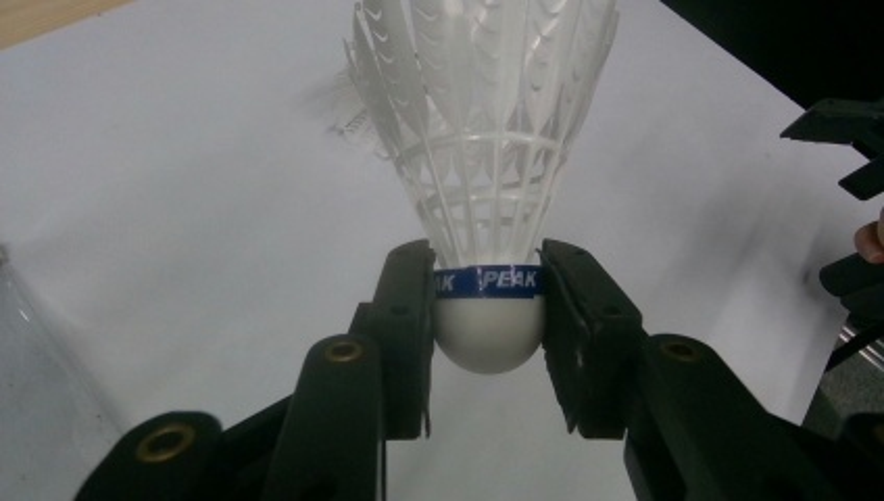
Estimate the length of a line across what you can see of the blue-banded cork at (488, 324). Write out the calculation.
Actual size ≈ 2.3 cm
Opposite edges: (488, 266), (488, 372)
Size in pixels = 372 - 266 = 106 px
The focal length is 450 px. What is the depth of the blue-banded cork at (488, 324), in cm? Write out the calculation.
Depth = focal length · actual size / size in pixels = 450 · 2.3 / 106 = 9.8 cm
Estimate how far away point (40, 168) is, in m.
0.244
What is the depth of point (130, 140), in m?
0.262
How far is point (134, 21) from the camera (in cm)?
29.3
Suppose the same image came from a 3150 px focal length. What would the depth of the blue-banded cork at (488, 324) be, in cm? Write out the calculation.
Depth = focal length · actual size / size in pixels = 3150 · 2.3 / 106 = 68.3 cm
